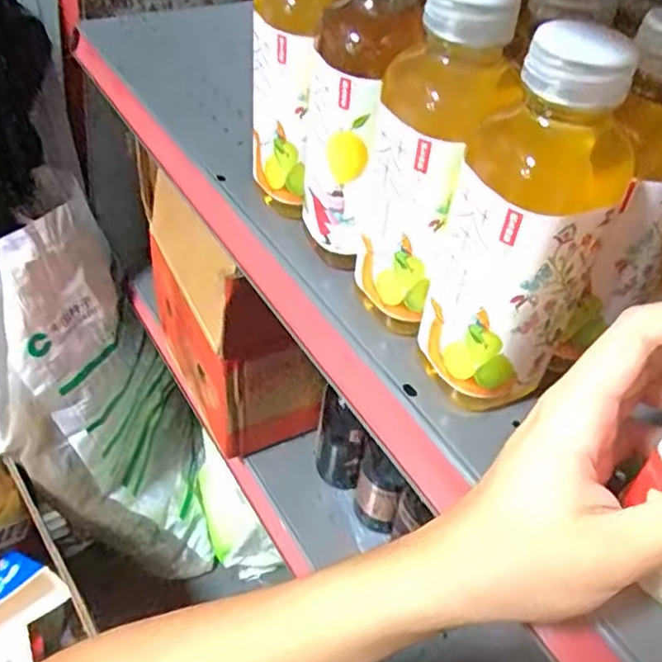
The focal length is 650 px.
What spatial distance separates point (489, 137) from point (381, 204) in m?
0.083

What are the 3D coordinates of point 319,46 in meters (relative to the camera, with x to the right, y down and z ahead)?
(-0.006, -0.158, 0.363)

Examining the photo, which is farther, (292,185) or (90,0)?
(90,0)

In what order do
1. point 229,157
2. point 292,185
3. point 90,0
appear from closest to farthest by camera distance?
point 292,185 → point 229,157 → point 90,0

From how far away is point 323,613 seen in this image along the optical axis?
0.275m

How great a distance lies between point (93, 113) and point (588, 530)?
0.809m

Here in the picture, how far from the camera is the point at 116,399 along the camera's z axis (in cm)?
90.4

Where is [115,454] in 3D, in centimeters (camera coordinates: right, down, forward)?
(-30.4, 17.5, 92.6)

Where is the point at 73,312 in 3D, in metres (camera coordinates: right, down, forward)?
(-0.320, -0.023, 0.818)

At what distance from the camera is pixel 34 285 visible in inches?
30.64

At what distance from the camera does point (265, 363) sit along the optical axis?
0.599 m

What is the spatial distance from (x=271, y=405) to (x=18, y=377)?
33.3cm

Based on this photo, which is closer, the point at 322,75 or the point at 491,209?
the point at 491,209

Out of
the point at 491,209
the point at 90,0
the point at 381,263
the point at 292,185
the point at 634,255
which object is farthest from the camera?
the point at 90,0

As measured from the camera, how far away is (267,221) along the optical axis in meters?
0.476

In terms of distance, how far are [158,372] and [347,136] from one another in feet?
2.546

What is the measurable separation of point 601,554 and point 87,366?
2.409ft

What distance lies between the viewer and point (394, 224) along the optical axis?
0.335m

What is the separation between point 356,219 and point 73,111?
61.8 cm

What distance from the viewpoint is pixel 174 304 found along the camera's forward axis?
28.22 inches

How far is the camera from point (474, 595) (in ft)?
0.813

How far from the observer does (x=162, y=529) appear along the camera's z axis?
0.954m

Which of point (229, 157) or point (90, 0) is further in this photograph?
point (90, 0)
